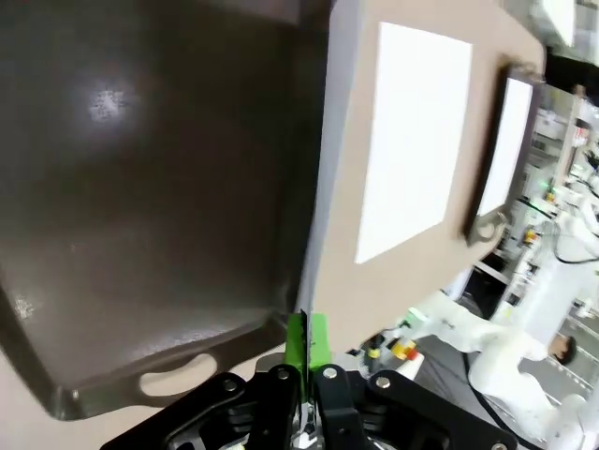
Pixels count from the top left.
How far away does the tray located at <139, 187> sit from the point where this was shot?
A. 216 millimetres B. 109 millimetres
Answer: A
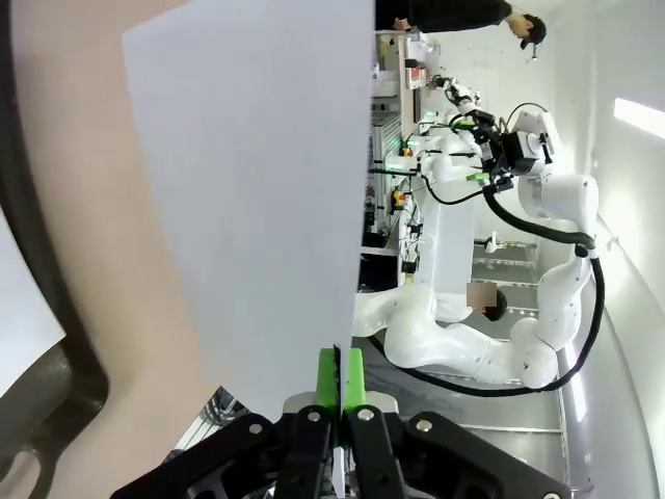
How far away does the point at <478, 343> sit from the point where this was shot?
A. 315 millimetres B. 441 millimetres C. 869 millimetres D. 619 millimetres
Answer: C
